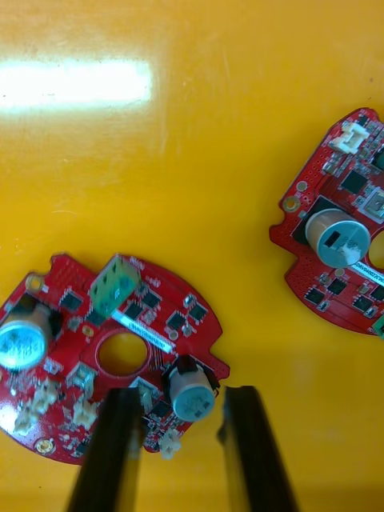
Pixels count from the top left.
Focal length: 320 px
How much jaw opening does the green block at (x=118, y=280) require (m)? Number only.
0.014

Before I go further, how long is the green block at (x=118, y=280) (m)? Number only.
0.021

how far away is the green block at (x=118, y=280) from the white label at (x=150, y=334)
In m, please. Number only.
0.026

